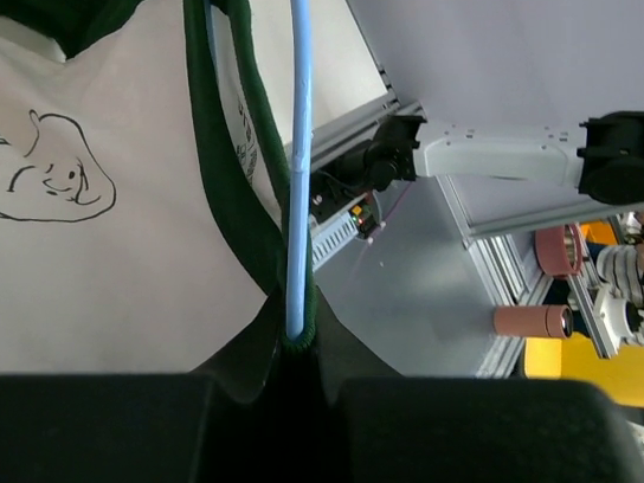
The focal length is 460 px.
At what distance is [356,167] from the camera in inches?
26.20

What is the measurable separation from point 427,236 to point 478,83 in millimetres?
292

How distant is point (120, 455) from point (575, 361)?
2.185 meters

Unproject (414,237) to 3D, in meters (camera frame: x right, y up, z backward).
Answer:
(0.166, 0.008, -0.835)

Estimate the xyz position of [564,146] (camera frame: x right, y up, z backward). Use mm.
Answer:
(274, 108, -527)

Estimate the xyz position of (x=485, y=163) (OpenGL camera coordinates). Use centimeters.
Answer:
(20.0, 9.5, -56.9)

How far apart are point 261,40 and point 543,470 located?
2.304ft

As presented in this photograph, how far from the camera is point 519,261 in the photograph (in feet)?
3.672

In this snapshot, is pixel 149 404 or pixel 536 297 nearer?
pixel 149 404

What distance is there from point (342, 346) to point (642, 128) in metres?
0.558

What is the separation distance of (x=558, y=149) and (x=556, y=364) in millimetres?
1687

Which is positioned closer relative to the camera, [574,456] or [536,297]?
[574,456]

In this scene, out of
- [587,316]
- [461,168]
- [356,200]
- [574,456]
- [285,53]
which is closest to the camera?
[574,456]

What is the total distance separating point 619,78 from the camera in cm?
71.5

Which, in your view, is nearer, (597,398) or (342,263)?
(597,398)

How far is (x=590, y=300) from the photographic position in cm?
133.8

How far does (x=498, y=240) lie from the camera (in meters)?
1.063

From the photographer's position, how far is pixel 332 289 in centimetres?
66.9

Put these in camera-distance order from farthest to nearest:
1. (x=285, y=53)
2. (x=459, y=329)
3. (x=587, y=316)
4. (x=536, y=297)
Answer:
(x=587, y=316) > (x=536, y=297) > (x=459, y=329) > (x=285, y=53)

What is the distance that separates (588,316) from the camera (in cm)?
133.6

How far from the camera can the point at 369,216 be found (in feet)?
2.490

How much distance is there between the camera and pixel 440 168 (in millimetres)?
595

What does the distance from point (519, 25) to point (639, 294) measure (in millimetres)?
986
